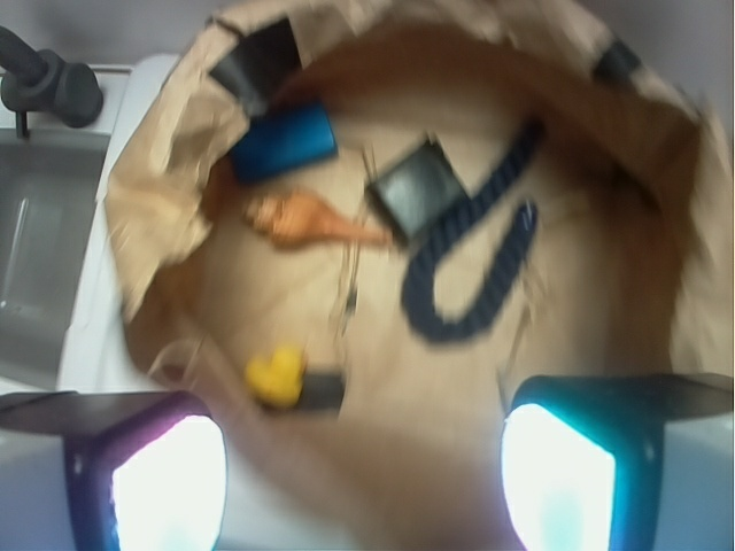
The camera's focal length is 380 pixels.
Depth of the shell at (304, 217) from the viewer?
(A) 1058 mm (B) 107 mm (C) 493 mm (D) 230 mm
D
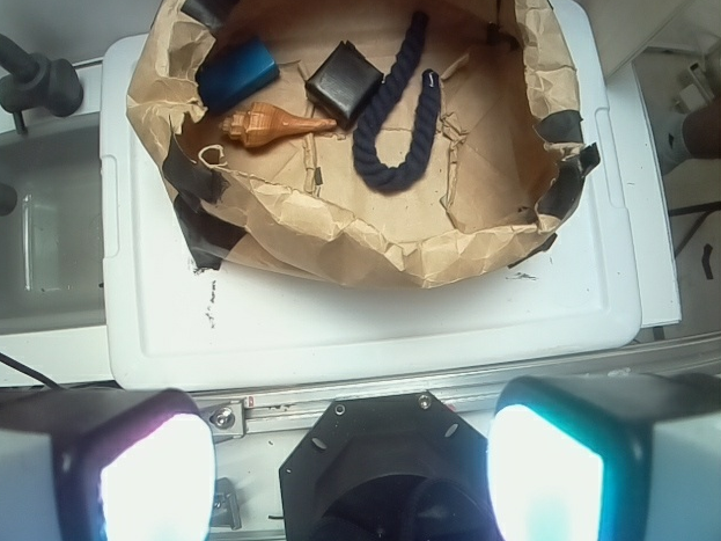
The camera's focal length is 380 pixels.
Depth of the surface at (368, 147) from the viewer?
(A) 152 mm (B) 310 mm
B
